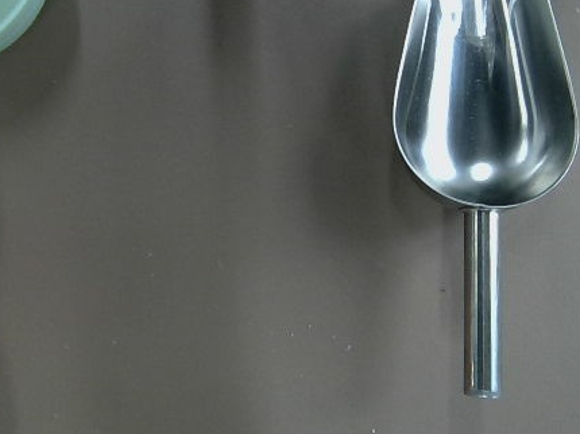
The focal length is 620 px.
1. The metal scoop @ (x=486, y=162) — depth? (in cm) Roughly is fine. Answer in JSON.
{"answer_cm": 33}
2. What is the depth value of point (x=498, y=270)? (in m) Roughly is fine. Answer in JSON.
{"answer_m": 0.31}
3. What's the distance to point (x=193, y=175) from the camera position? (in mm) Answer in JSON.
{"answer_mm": 364}
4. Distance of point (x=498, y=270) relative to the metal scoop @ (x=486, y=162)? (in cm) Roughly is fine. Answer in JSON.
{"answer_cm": 6}
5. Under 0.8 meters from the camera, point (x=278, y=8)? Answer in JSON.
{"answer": true}
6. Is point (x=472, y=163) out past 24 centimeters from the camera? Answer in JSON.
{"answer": true}
